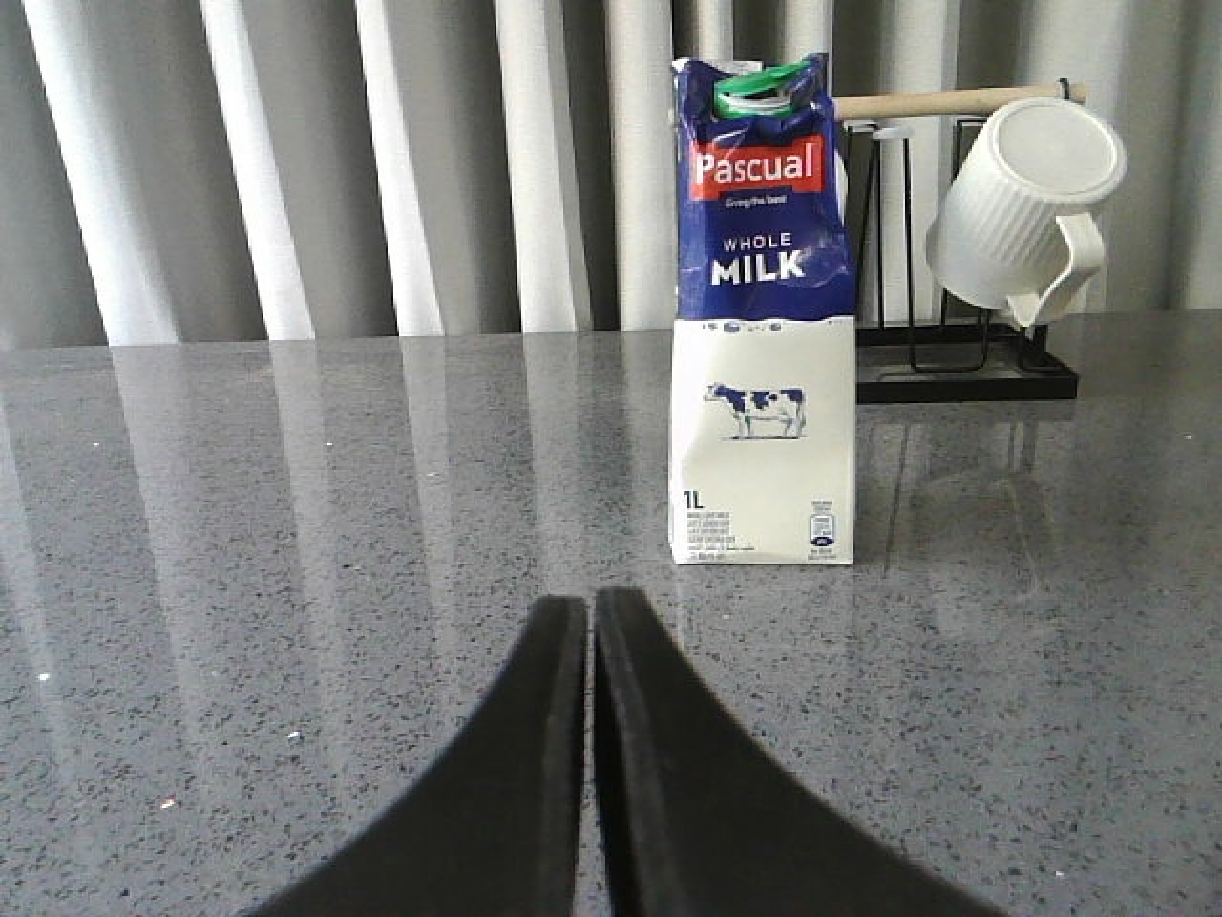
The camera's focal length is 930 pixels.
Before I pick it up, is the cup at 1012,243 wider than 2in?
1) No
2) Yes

2

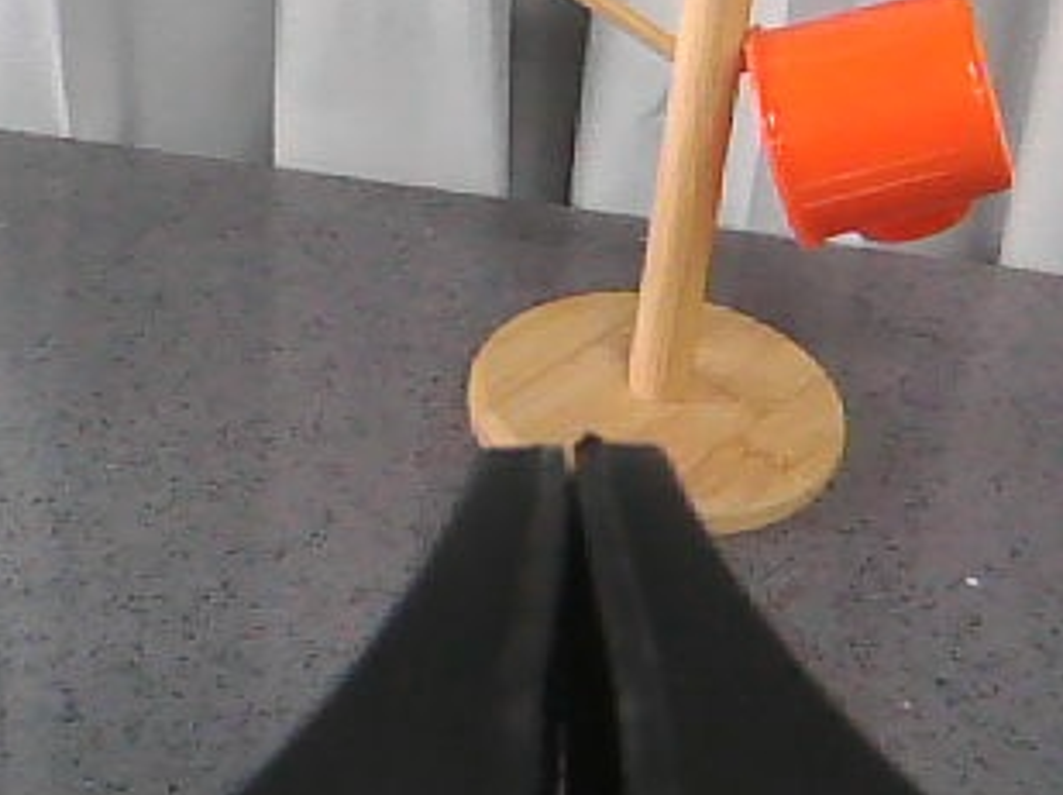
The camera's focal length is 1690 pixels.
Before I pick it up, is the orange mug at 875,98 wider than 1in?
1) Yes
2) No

1

